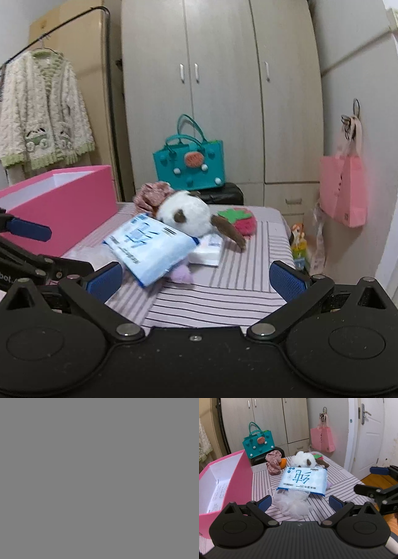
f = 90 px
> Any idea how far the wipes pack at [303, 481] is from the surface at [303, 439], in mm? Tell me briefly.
About 1142 mm.
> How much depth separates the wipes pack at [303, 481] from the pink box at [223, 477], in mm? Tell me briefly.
83 mm more distance.
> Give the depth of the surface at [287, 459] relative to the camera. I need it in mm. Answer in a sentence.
It's about 449 mm away.
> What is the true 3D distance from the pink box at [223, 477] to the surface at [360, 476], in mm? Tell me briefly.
Straight line: 1462 mm.
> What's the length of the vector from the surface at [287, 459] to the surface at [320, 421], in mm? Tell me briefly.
Estimated: 764 mm.
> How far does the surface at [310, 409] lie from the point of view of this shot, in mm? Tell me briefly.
Somewhere near 1024 mm.
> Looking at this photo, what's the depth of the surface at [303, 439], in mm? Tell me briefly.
Close to 1251 mm.
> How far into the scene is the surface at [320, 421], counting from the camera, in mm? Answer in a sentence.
The surface at [320, 421] sits about 917 mm away.
